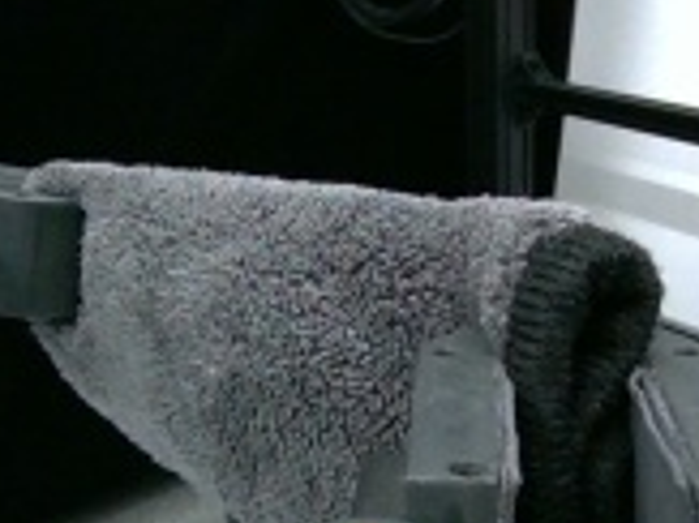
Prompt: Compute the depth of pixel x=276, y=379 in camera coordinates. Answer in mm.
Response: 143

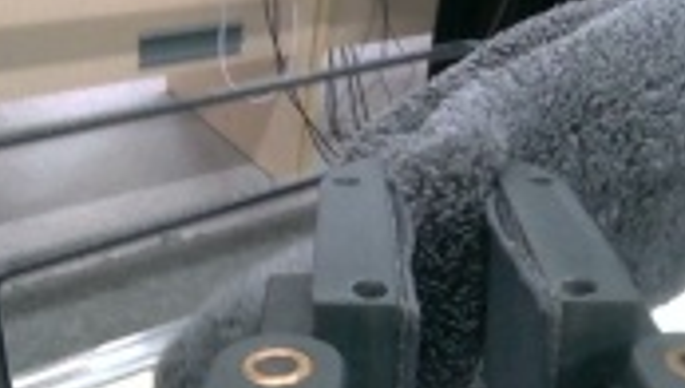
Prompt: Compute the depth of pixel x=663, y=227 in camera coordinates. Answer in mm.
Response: 144

